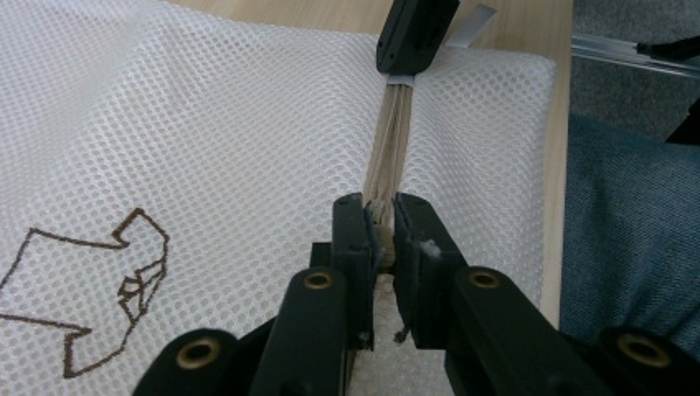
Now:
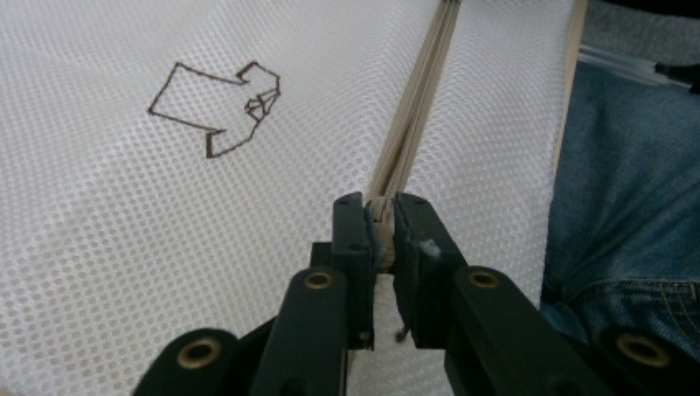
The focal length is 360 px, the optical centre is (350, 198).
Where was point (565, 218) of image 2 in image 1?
[568, 321]
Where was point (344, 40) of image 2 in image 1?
[262, 160]
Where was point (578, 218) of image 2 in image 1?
[584, 323]
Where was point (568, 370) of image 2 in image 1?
on the gripper
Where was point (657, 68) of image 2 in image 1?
[640, 48]
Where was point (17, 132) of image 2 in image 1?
out of view
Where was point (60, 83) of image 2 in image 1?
out of view
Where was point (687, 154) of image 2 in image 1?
out of view
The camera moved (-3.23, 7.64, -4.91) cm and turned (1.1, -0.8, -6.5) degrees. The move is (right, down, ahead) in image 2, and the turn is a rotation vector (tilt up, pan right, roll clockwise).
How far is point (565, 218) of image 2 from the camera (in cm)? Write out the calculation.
Match in image 1: (568, 321)
Lens distortion: small
Without the rotation = (568, 321) rotated by (-1.1, 0.8, 6.5) degrees = (561, 354)
Parallax in y = 354 − 218 = 136 px
Pixels from centre = 354 − 198 = 156 px
Depth = (focal length × move down − pixels from centre × move ahead) ÷ parallax = (360 × 7.64 − 156 × (-4.91)) ÷ 136 = (2750.4 − (-765.96)) ÷ 136 = 3516.36 ÷ 136 = 25.9 cm
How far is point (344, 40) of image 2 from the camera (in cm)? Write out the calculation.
Match in image 1: (262, 160)
Lens distortion: small
Without the rotation = (262, 160) rotated by (-1.1, 0.8, 6.5) degrees = (272, 158)
Parallax in y = 158 − 40 = 118 px
Pixels from centre = 158 − 198 = -40 px
Depth = (focal length × move down − pixels from centre × move ahead) ÷ parallax = (360 × 7.64 − (-40) × (-4.91)) ÷ 118 = (2750.4 − 196.4) ÷ 118 = 2554 ÷ 118 = 21.6 cm
